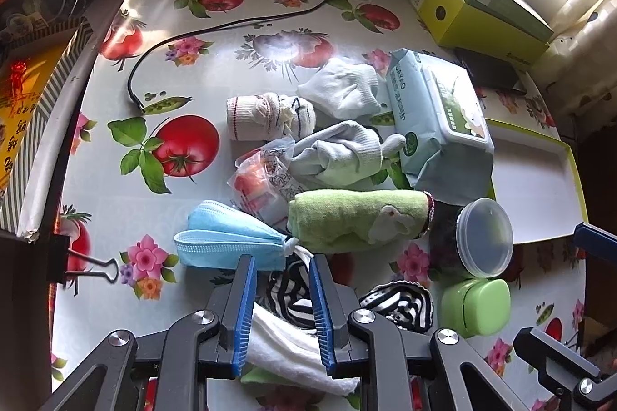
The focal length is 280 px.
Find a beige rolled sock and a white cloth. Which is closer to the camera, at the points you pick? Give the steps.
Beige rolled sock: at (268, 113), depth ≈ 23.0 cm
White cloth: at (296, 351), depth ≈ 17.4 cm
Comparison: 17.4 < 23.0
Closer: white cloth
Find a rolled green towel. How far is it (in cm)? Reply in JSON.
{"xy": [359, 220], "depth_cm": 19.9}
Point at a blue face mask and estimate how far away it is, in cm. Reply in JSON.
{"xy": [232, 238], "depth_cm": 20.2}
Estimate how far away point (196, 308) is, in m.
0.215
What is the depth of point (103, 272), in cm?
21.5
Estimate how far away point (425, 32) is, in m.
0.359
